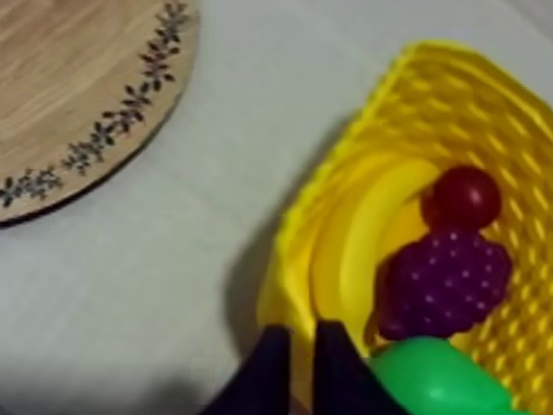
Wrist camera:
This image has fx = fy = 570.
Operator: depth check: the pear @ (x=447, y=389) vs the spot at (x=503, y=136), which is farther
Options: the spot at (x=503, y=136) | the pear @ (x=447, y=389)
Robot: the spot at (x=503, y=136)
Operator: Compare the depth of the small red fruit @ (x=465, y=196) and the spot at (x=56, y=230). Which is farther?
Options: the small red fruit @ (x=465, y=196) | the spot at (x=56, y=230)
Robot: the small red fruit @ (x=465, y=196)
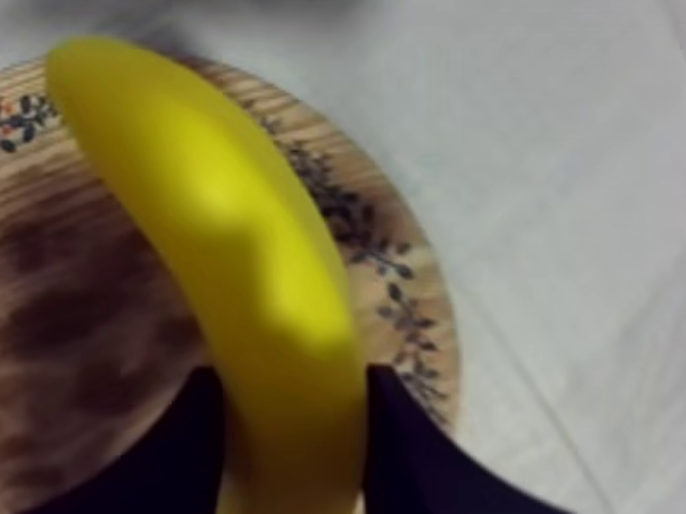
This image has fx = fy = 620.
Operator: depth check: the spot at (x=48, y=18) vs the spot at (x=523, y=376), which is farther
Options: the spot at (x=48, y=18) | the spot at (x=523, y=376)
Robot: the spot at (x=523, y=376)
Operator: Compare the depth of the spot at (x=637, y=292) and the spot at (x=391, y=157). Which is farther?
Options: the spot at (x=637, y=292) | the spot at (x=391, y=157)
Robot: the spot at (x=637, y=292)
